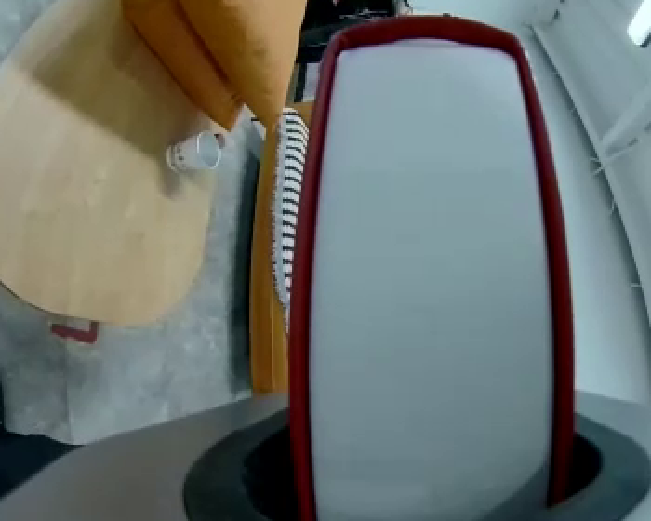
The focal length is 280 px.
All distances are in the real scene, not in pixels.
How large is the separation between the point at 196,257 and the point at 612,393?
96.02 inches

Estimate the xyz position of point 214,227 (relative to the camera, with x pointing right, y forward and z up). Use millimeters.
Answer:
(-541, 1409, 153)

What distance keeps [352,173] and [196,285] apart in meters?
1.309

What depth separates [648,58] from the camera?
0.841 metres

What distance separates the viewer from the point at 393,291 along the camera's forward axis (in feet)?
0.221

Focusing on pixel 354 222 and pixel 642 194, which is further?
pixel 642 194

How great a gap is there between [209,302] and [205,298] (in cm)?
2.8

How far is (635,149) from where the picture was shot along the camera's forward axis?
3.964 feet

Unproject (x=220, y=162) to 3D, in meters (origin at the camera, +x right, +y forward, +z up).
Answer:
(-0.562, 1.469, 0.494)

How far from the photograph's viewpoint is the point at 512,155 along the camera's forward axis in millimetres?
63

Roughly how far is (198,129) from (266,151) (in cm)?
96.8

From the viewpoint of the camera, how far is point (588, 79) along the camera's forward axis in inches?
61.23

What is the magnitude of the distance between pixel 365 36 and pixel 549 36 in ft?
12.383

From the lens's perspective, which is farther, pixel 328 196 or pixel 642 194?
pixel 642 194

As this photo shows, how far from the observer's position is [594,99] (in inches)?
60.81

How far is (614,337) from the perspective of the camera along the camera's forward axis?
125.2cm

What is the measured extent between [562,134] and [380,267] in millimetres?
2798

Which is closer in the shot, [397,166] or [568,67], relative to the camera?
[397,166]

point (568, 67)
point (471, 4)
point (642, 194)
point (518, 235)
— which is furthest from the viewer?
point (471, 4)

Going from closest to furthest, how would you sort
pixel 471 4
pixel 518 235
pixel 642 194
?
pixel 518 235 < pixel 642 194 < pixel 471 4

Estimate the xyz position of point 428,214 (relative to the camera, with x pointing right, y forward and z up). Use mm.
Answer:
(26, 68, 12)

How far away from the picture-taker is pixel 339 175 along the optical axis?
0.249 ft

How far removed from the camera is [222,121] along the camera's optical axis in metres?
0.645
